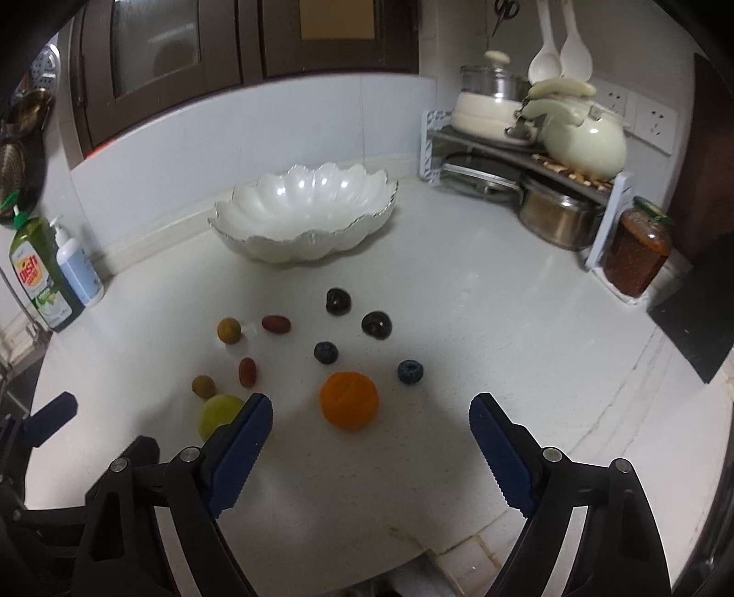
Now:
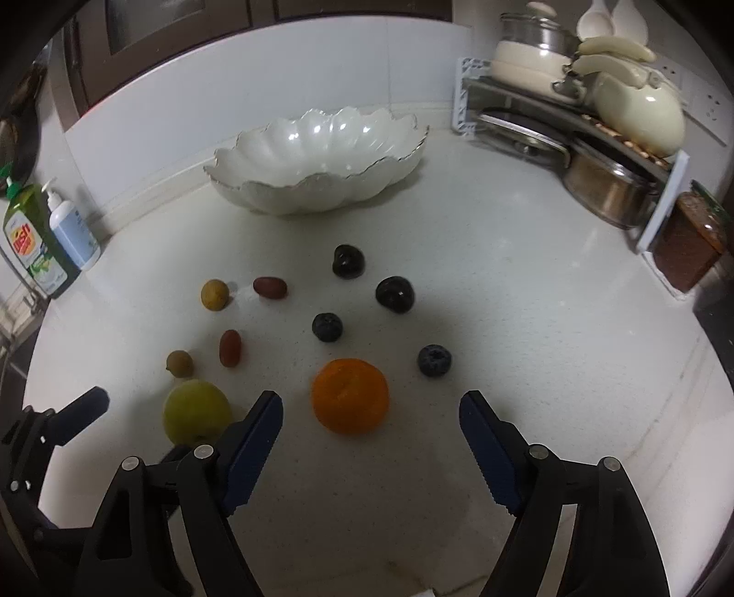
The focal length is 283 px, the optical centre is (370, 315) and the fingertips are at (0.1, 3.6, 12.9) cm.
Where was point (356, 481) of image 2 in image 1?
[357, 465]
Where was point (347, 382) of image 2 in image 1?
[346, 388]
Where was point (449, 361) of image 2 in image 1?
[422, 371]
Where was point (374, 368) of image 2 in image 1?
[365, 378]
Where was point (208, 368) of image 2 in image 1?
[229, 388]
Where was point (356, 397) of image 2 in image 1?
[353, 400]
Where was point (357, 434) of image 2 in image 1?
[355, 429]
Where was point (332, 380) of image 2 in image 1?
[335, 387]
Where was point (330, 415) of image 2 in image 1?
[334, 415]
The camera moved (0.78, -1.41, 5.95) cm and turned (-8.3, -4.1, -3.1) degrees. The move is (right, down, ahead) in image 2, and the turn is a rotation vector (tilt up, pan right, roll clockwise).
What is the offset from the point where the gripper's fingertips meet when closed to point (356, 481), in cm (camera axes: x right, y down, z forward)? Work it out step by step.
In image 1: (357, 465)
Lens distortion: large, but it mostly cancels out here
Corrected for the turn = (357, 465) rotated by (8.3, 4.1, 3.1) degrees = (371, 415)
Disparity in y = 415 - 481 = -66 px
Pixels from centre = 415 - 315 = 100 px
Depth = (focal length * move down - pixels from centre * move ahead) / disparity = (283 * (-1.41) - 100 * 5.95) / (-66) = (-399.03 - 595) / (-66) = -994.03 / (-66) = 15.1 cm
Right of the camera: about -0.9 cm
Down from the camera: about 10.1 cm
Offset = (right, down, depth) - fingertips = (-0.9, 10.1, 15.1) - (0.1, 3.6, 12.9) = (-1.0, 6.5, 2.2) cm
Would the fingertips close on that exact spot? no
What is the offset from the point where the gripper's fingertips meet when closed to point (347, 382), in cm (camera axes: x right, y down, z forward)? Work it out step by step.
In image 1: (346, 388)
Lens distortion: small
Corrected for the turn = (346, 388) rotated by (8.3, 4.1, 3.1) degrees = (364, 345)
Disparity in y = 345 - 382 = -37 px
Pixels from centre = 345 - 315 = 30 px
Depth = (focal length * move down - pixels from centre * move ahead) / disparity = (283 * (-1.41) - 30 * 5.95) / (-37) = (-399.03 - 178.5) / (-37) = -577.53 / (-37) = 15.6 cm
Right of the camera = (x - centre x) * depth / focal length = (347 - 370) * 15.6 / 283 = -1.3 cm
Down from the camera = (y - centre y) * depth / focal length = (382 - 315) * 15.6 / 283 = 3.7 cm
Offset = (right, down, depth) - fingertips = (-1.3, 3.7, 15.6) - (0.1, 3.6, 12.9) = (-1.4, 0.1, 2.7) cm
Would the fingertips close on that exact spot? no
